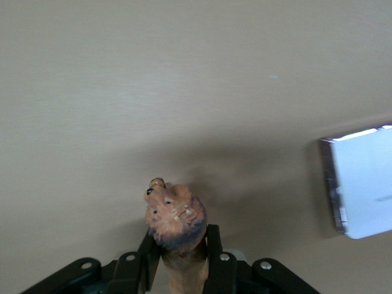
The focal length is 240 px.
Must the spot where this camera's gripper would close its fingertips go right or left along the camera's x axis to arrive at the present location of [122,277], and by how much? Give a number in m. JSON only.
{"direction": "left", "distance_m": 0.021}

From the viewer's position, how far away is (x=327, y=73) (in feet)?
0.648

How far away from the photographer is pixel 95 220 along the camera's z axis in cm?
20.0

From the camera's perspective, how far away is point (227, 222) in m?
0.207

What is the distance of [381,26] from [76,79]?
0.253 m

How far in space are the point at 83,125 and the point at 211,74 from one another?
11.2 cm

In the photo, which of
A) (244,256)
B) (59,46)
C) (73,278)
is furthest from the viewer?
(244,256)

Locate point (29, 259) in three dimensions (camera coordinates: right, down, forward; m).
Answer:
(-0.144, 0.094, 0.201)

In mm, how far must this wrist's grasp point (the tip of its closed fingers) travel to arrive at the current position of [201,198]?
46

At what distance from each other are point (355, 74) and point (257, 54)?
8.6 cm

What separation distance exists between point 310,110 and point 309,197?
2.98 inches

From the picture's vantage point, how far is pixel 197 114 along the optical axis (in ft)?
0.640

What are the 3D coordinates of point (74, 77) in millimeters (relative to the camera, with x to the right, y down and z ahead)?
(-98, -57, 187)

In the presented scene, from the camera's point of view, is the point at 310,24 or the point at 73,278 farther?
the point at 310,24

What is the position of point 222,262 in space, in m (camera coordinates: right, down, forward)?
(0.012, 0.054, 0.114)

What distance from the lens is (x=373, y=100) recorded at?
202 millimetres

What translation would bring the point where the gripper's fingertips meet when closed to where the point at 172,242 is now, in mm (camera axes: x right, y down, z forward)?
(-3, -15, -42)

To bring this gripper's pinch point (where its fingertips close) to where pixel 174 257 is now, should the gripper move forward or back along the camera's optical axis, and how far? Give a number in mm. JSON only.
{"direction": "back", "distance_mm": 32}

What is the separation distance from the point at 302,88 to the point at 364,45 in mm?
63

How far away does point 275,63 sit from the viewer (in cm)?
19.4

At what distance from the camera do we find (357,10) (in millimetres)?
193

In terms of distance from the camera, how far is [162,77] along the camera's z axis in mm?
190

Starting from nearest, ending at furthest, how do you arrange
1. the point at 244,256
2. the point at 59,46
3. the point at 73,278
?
the point at 73,278, the point at 59,46, the point at 244,256

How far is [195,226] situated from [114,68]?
13.8 cm

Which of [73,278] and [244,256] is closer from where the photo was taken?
[73,278]

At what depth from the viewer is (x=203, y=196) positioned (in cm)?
20.3

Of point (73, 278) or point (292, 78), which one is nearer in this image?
point (73, 278)
